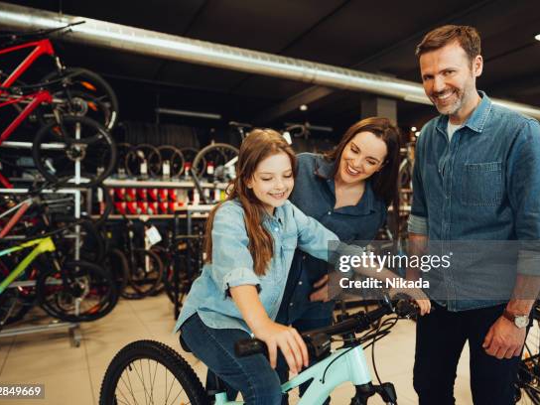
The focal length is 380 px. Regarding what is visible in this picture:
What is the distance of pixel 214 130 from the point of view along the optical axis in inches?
348

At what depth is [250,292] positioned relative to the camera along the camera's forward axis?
0.99 metres

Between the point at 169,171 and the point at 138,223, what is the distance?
1.07 m

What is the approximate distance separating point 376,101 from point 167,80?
3.63 metres

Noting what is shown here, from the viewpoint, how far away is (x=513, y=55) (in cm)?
571

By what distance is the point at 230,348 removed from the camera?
3.77ft

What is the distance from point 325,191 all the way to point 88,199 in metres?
4.21

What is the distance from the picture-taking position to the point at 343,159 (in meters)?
1.50

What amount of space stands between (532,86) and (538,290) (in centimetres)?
711

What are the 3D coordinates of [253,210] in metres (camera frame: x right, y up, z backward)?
(-0.05, -0.03, -1.19)

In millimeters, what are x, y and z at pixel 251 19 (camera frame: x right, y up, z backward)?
(-218, 2171, -4537)

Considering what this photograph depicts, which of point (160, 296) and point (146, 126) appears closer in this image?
point (160, 296)

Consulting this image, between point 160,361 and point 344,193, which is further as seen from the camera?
point 344,193

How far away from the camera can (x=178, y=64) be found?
6007mm

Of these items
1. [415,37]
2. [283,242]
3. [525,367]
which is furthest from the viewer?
[415,37]

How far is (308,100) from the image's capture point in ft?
24.6

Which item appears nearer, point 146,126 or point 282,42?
point 282,42

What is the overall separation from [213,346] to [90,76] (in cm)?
375

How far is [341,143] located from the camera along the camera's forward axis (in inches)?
61.1

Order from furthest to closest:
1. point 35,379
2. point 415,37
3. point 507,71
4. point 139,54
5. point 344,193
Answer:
point 507,71, point 415,37, point 139,54, point 35,379, point 344,193

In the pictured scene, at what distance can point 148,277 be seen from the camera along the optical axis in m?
5.74

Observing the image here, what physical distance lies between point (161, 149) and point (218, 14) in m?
3.48

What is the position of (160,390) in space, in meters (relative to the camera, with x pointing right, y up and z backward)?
(-0.44, -0.75, -1.52)
